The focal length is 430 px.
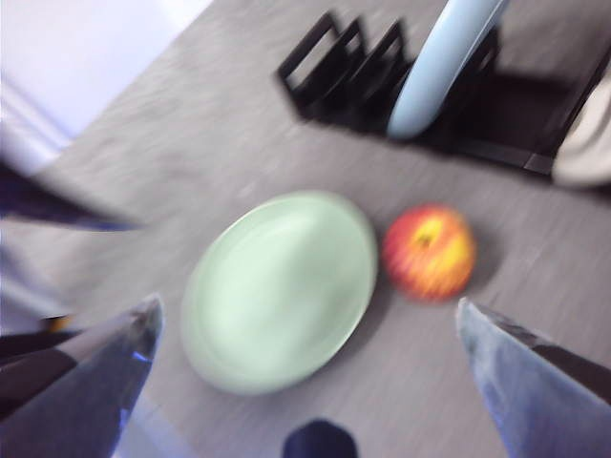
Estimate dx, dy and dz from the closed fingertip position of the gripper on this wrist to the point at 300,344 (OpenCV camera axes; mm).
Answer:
(-12, 84, 268)

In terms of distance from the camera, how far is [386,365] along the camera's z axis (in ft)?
1.19

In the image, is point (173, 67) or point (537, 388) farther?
point (173, 67)

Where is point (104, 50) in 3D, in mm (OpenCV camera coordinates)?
(-635, -541, 1317)

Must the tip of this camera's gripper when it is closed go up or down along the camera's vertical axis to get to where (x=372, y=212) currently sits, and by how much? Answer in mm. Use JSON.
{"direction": "up", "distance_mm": 42}

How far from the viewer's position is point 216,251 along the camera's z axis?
0.50 metres

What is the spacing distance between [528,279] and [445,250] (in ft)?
0.27

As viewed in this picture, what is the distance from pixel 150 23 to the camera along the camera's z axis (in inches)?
52.21

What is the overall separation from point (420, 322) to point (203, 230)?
29.1 centimetres

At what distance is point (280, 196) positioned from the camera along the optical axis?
1.702 feet

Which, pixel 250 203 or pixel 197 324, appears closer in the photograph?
pixel 197 324

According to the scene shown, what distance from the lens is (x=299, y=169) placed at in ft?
1.74

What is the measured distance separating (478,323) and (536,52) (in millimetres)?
478

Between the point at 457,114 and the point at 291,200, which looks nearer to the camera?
the point at 457,114

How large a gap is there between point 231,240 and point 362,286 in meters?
0.18

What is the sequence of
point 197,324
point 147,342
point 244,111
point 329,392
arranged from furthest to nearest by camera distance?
point 244,111 > point 197,324 > point 329,392 > point 147,342

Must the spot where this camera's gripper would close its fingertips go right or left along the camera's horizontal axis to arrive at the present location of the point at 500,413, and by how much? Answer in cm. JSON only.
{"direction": "right", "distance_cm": 4.8}

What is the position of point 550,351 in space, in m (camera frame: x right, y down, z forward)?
(0.055, 0.029, 0.100)

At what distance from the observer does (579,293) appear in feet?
1.11

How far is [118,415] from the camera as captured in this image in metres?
0.10

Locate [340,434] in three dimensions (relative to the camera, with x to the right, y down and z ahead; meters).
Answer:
(0.008, 0.062, 0.129)

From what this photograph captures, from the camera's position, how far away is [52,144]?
139.7 centimetres

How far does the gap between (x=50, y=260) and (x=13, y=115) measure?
3.088ft

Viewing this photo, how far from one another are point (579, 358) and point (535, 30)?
52.4cm

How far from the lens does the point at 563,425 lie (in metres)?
0.09

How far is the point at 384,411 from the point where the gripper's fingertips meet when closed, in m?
0.25

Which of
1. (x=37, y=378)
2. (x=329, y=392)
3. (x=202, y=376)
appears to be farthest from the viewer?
(x=202, y=376)
